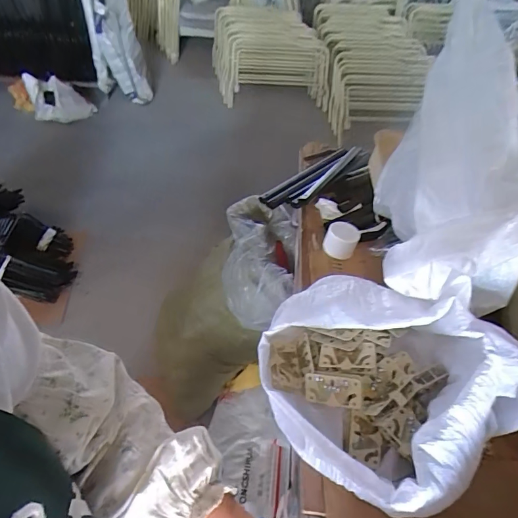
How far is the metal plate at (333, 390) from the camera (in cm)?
56.7
